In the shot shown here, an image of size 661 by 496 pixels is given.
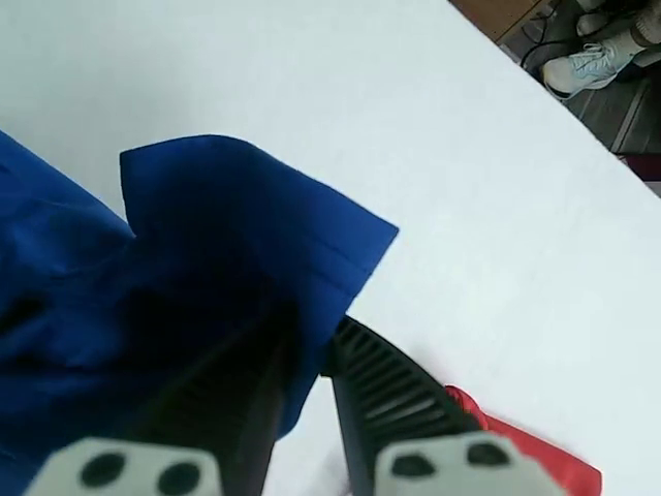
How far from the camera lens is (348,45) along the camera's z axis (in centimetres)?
30.6

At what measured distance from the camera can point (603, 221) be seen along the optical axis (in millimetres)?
347

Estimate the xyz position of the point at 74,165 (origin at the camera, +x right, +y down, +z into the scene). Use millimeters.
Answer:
(-135, -42, 239)

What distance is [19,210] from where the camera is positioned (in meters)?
0.215

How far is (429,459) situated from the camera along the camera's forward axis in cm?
7.7

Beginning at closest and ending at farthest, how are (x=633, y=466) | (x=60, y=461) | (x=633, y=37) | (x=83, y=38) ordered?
(x=60, y=461) → (x=83, y=38) → (x=633, y=466) → (x=633, y=37)

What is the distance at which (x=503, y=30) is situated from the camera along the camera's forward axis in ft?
4.202

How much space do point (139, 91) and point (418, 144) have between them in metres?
0.171

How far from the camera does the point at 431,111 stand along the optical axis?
1.041 feet

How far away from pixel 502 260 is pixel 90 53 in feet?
0.902

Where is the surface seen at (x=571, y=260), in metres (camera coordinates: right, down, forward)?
(0.164, 0.009, 0.330)

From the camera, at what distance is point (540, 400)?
0.299 metres

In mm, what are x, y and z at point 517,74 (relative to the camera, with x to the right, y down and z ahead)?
(133, -130, 349)

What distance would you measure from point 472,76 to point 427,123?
0.057 metres

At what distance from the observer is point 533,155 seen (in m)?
0.338

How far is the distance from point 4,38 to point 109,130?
0.070m

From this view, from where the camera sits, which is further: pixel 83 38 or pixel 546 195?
pixel 546 195

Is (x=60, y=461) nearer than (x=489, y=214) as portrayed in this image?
Yes

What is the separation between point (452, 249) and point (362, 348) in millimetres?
201

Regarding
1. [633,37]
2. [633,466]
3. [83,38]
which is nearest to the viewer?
[83,38]

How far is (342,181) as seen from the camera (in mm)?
286

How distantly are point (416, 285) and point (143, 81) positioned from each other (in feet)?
0.645

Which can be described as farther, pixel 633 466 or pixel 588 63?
pixel 588 63
